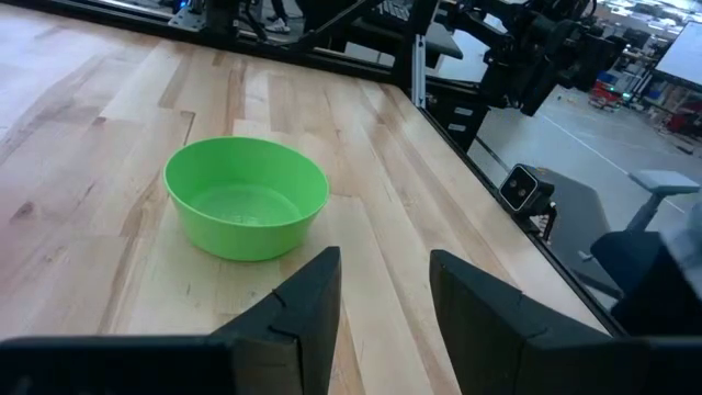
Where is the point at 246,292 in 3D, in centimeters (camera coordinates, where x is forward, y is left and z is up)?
(23.6, 7.2, -6.0)

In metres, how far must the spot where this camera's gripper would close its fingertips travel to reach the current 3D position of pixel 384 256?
0.20

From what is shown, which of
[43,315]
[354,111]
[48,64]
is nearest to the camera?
[43,315]

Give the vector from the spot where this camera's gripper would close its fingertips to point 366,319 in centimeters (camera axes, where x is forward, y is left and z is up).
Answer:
(13.3, 0.1, -6.2)

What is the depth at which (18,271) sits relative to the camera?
0.655 feet

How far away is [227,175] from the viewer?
310mm

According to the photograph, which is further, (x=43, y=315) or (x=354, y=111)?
(x=354, y=111)

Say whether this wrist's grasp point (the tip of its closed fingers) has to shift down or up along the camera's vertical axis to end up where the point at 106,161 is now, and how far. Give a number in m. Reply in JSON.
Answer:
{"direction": "up", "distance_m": 0.054}

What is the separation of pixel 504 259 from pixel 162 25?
64.2 centimetres

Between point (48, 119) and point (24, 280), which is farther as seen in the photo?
point (48, 119)

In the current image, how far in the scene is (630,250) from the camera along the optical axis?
1144mm

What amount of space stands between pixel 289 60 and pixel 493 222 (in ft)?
1.62

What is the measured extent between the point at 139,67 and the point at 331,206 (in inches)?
14.26

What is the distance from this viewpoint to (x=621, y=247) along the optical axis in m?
1.18

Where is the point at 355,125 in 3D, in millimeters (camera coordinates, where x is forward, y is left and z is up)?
(521, -3, 111)

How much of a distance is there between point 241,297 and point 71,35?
52.4cm

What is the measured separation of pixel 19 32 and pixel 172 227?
1.445 feet

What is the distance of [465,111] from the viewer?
0.90m

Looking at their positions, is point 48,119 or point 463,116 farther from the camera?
point 463,116

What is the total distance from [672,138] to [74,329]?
5.09 metres

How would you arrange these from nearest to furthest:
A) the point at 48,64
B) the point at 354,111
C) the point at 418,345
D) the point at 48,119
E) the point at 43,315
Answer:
the point at 43,315 → the point at 418,345 → the point at 48,119 → the point at 48,64 → the point at 354,111

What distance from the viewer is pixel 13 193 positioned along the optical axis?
248 mm

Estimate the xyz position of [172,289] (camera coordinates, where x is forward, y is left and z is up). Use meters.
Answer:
(0.221, 0.114, -0.055)

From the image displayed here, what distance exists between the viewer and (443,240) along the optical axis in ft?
1.12

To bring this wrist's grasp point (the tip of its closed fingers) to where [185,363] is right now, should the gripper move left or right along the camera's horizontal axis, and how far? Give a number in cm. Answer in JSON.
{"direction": "left", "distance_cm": 2.7}

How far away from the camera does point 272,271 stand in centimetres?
25.7

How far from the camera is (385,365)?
0.709 feet
